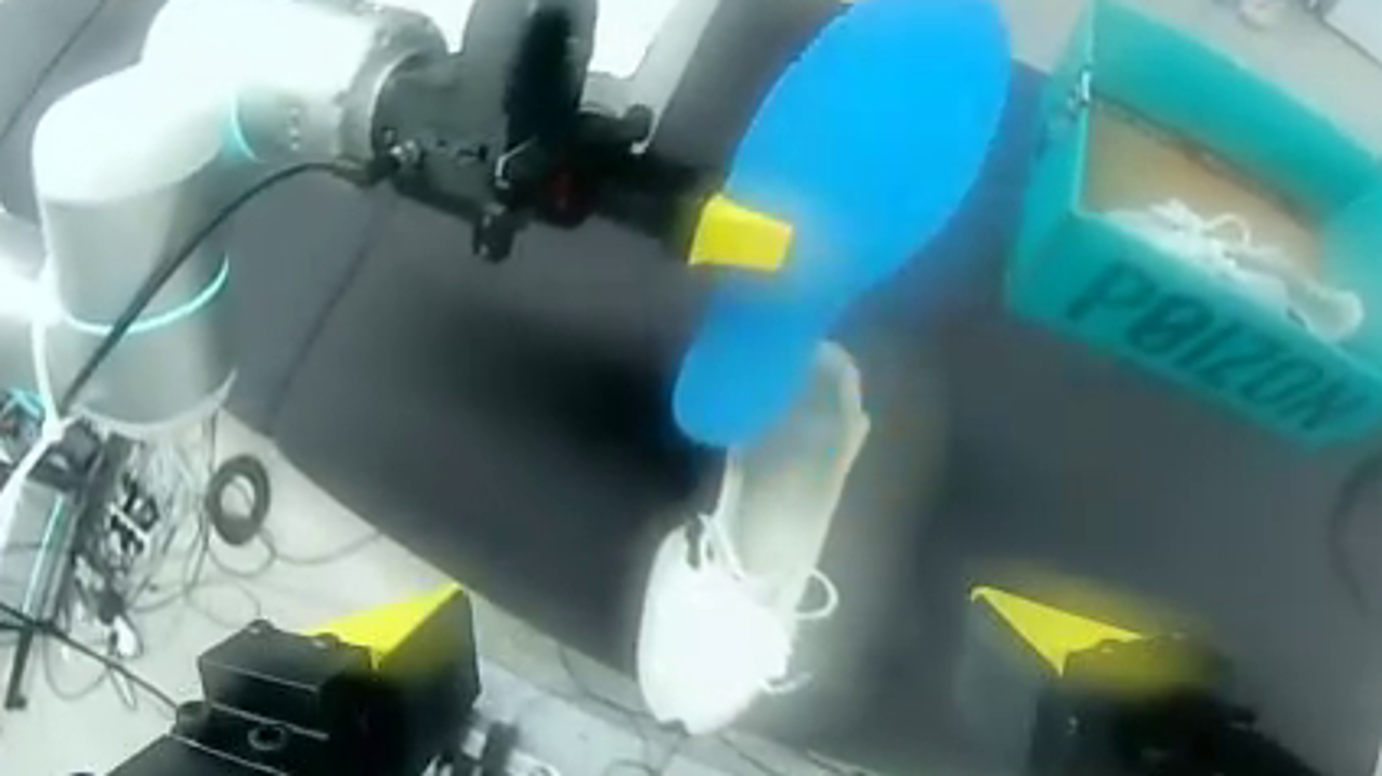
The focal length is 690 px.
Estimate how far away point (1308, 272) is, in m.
0.575
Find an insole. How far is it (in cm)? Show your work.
Location: (832, 194)
Edges: (744, 134), (898, 269)
Apparent span = √((898 - 744)² + (269 - 134)²) = 205 px
True span ≈ 8.3 cm
Depth = focal length × true span / apparent span = 690 × 8.3 / 205 = 27.9 cm
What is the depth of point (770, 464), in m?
0.464
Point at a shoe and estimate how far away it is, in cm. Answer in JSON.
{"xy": [748, 555], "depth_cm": 43.5}
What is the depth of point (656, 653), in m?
0.433
